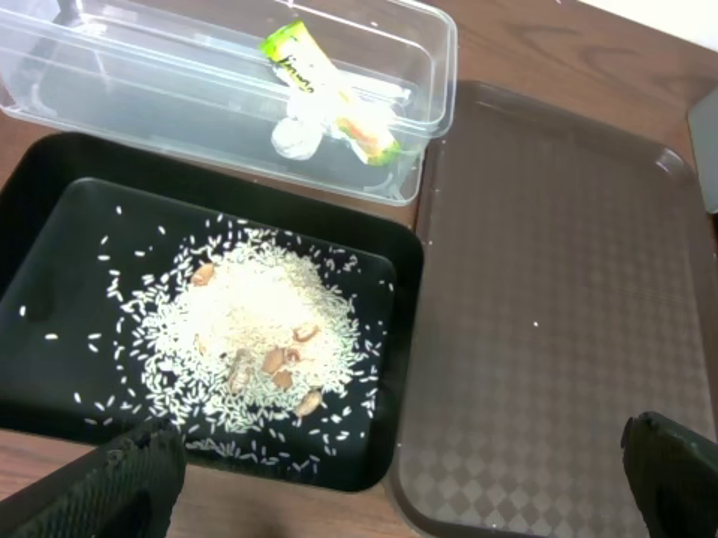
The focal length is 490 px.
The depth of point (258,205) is 36.6 cm.
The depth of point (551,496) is 33.5 cm.
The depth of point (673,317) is 42.1 cm.
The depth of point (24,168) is 32.8 cm.
